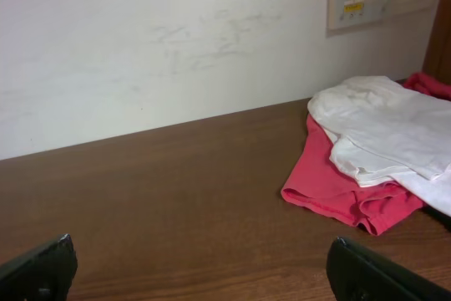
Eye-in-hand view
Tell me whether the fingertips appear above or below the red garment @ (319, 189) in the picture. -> below
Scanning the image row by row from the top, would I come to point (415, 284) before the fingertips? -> no
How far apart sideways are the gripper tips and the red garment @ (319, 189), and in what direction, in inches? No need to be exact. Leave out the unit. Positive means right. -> +6
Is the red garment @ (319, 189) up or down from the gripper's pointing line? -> down
